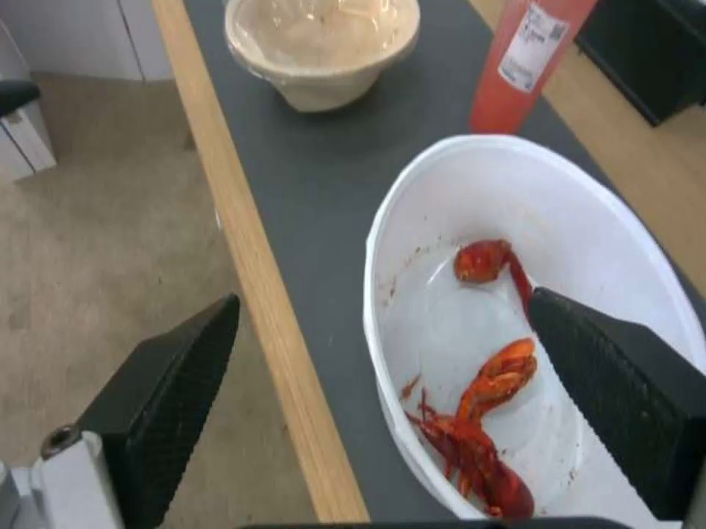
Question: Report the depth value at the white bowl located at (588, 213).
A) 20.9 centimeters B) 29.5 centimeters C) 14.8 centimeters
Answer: B)

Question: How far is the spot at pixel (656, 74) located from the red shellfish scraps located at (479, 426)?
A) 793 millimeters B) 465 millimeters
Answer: B)

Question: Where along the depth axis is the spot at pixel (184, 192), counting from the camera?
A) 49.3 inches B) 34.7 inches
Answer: A)

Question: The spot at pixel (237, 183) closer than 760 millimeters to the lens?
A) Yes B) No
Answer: A)

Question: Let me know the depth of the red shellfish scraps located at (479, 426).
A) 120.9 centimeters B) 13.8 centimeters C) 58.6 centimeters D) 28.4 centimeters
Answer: D)

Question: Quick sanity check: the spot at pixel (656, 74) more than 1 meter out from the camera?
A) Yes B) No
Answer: B)

